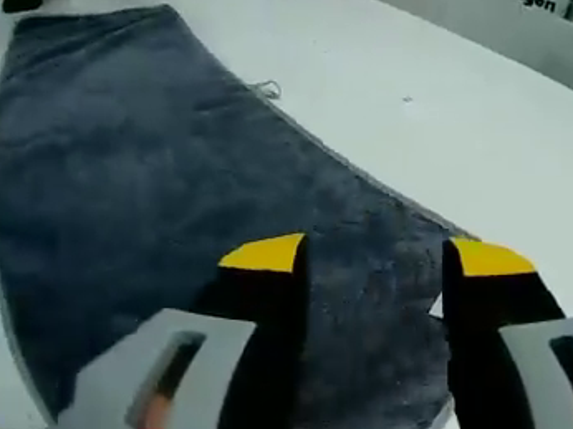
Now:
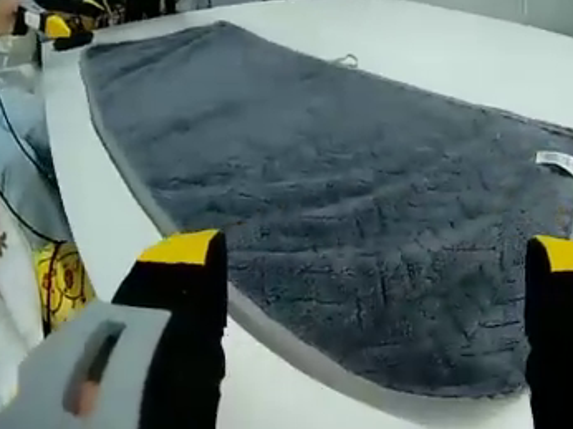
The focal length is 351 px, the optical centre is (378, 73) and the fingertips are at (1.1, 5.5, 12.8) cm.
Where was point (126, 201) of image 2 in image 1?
out of view
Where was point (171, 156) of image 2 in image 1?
[26, 197]
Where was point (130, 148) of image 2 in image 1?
out of view
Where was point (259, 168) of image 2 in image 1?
[99, 236]
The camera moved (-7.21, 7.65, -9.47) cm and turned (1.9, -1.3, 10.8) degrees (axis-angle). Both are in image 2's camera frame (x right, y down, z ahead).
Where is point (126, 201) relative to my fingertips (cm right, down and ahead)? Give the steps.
Match in image 1: out of view, so can't triangulate
Depth by eye ~ 20.1 cm
Right of the camera ~ -19.0 cm
Down from the camera ~ 9.7 cm
From the fingertips = (right, down, depth) - fingertips = (-19.0, 9.7, 20.1) - (1.1, 5.5, 12.8) = (-20.1, 4.2, 7.3) cm
Between the fingers? no
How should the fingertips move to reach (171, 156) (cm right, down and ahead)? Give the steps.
Match in image 1: (26, 197)
Lens distortion: too large to triangulate
Depth by eye ~ 25.0 cm
Right of the camera ~ -17.3 cm
Down from the camera ~ 7.0 cm
From the fingertips = (right, down, depth) - fingertips = (-17.3, 7.0, 25.0) - (1.1, 5.5, 12.8) = (-18.4, 1.5, 12.2) cm
Between the fingers? no
